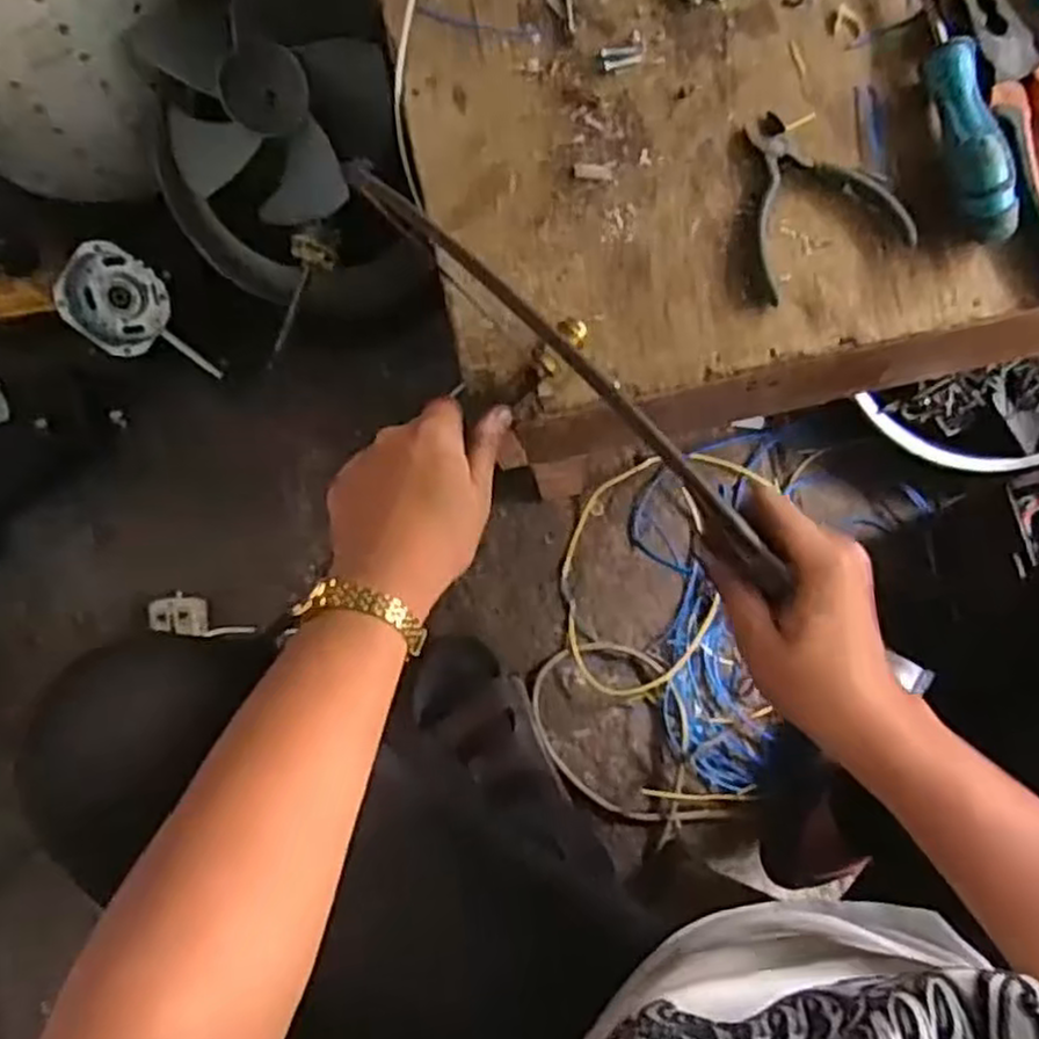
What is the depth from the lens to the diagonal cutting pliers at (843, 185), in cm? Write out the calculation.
Edge pixels: (743, 129), (915, 246)
Actual size across the line of sight ≈ 11.7 cm
Size in pixels = √((915 − 743)² + (246 − 129)²) = 208 px
Focal length ≈ 850 px
Depth = focal length × actual size / size in pixels = 850 × 11.7 / 208 = 47.8 cm
